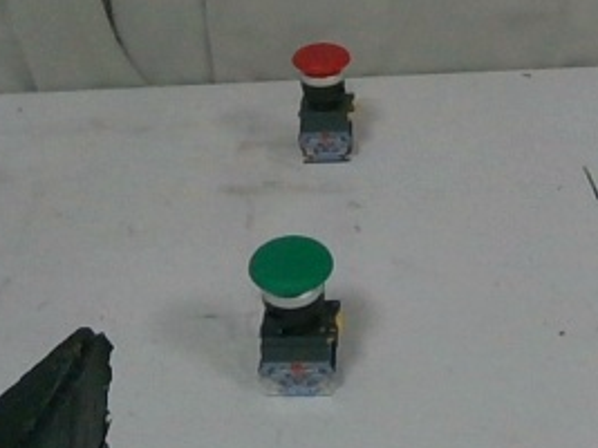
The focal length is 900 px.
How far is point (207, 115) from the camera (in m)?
0.666
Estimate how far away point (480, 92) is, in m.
0.684
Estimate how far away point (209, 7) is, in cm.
66.0
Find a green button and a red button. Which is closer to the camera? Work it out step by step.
Green button: pixel (290, 265), depth ~ 40.3 cm
Red button: pixel (321, 59), depth ~ 57.9 cm
Depths: 40.3 < 57.9
Closer to the camera: green button
